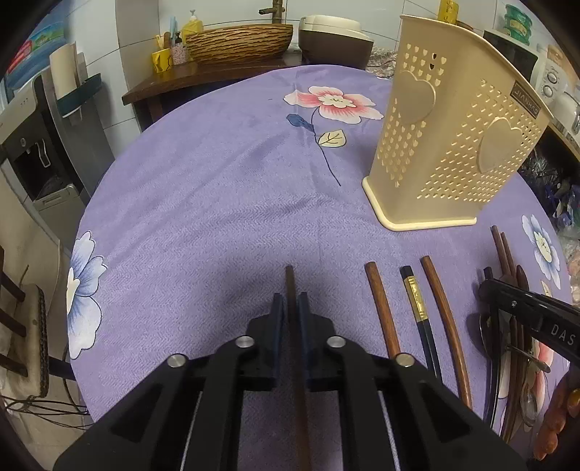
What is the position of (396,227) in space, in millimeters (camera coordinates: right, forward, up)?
(84, 162, 12)

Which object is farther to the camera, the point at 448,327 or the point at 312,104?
the point at 312,104

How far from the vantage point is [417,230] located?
0.167 meters

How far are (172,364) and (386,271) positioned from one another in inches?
5.43

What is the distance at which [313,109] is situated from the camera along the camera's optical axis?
0.912ft

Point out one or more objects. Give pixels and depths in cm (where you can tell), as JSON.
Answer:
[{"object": "water dispenser", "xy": [40, 156]}, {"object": "rice cooker", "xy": [334, 36]}, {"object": "purple flowered tablecloth", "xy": [218, 203], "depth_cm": 16.8}, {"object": "woven basket", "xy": [239, 42]}, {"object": "cream perforated utensil holder", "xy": [453, 152], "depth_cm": 9.9}]

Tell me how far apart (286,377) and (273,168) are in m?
0.167

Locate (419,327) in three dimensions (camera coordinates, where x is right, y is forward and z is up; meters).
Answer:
(0.085, 0.121, -0.055)

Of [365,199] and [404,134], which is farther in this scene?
[365,199]

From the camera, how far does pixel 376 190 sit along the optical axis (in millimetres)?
174

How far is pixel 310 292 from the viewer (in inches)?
5.24

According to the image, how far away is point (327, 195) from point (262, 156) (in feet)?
0.255

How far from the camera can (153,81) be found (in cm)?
49.0

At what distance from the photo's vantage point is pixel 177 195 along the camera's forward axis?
17.2 cm

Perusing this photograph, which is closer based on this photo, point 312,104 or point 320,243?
point 320,243

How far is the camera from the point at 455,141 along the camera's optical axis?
9.2 cm

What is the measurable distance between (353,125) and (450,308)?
0.244m

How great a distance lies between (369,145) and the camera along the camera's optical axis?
0.766 feet
